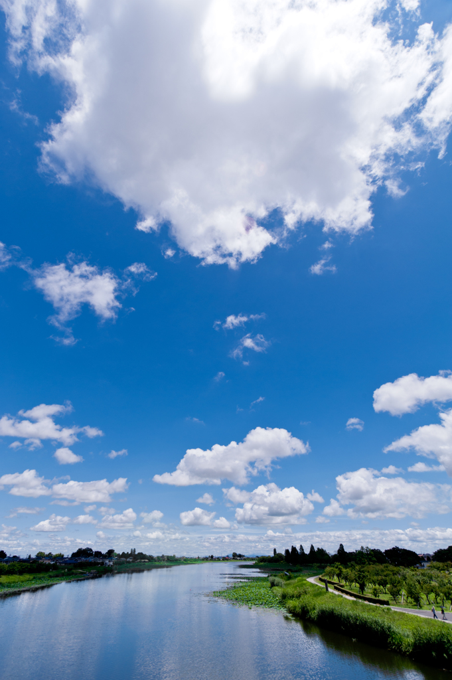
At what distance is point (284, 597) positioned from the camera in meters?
72.2

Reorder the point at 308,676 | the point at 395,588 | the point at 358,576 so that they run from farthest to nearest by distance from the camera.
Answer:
the point at 358,576, the point at 395,588, the point at 308,676

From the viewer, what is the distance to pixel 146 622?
5625 cm

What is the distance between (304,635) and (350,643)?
7.40 metres

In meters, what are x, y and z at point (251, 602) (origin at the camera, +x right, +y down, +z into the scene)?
(5.76, 59.95, 73.62)

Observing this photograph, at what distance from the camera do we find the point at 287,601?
222 feet

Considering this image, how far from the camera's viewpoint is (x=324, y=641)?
42281mm

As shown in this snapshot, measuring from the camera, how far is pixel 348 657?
118 ft

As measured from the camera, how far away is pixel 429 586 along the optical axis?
49938 millimetres

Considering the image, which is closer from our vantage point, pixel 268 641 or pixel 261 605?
pixel 268 641

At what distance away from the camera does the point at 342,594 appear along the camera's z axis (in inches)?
2539

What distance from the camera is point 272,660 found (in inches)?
1435

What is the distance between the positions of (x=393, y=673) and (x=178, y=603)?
62.1 metres

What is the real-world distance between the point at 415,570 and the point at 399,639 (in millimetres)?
48133

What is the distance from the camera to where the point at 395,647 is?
35469mm

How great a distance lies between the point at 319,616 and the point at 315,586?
29.1 m

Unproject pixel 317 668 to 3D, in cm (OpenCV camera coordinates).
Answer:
(951, 3407, 3347)

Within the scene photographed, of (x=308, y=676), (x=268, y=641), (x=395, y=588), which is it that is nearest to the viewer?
(x=308, y=676)

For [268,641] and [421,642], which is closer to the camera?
[421,642]

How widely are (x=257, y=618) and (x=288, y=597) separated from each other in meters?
17.2

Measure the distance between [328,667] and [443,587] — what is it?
26326 millimetres

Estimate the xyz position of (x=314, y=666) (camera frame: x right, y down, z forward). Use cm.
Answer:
(938, 3440, 3400)

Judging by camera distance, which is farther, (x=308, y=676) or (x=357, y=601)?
(x=357, y=601)
